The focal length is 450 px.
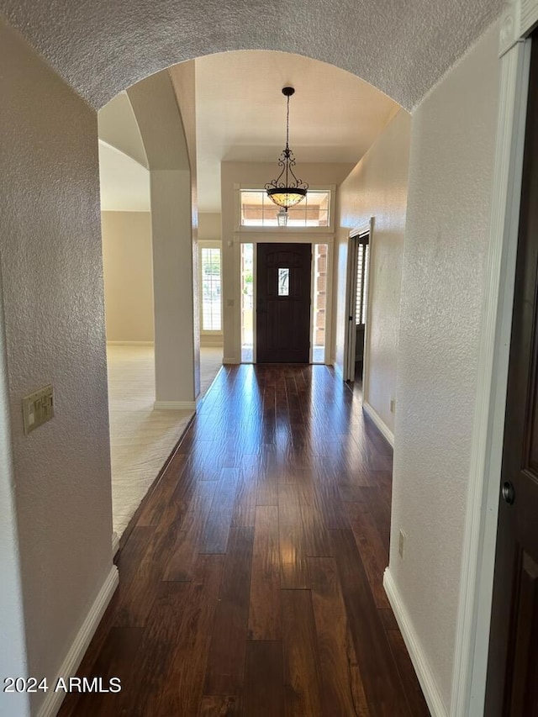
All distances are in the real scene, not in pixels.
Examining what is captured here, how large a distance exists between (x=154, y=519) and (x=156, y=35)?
2.39 m

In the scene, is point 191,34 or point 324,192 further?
point 324,192

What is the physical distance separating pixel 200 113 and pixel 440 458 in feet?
18.2

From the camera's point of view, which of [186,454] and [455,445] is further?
[186,454]

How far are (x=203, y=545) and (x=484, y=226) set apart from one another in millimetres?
2049

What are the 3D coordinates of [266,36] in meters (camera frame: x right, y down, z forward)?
(-0.01, -1.14, 1.60)

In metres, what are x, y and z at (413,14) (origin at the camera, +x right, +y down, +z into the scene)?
(0.42, -0.99, 1.30)

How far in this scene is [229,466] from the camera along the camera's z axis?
3482 millimetres

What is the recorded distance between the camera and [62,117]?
1.54 meters

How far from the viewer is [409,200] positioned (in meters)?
1.82

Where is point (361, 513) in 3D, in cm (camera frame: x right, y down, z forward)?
(57, 95, 278)

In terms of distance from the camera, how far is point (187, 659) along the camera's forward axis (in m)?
1.69

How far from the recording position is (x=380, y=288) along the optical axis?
4.50 metres

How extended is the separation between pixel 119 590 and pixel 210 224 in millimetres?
8839

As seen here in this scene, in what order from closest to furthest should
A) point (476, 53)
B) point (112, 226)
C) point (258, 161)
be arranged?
point (476, 53), point (258, 161), point (112, 226)

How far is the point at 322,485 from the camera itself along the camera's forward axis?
10.4 feet

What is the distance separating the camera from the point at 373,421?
15.2 feet

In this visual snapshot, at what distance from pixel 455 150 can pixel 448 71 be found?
28cm

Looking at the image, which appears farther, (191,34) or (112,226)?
(112,226)

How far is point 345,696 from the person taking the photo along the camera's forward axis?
1549 mm

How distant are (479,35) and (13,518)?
6.03ft

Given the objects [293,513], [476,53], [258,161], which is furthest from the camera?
[258,161]

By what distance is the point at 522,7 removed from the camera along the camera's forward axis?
3.28ft
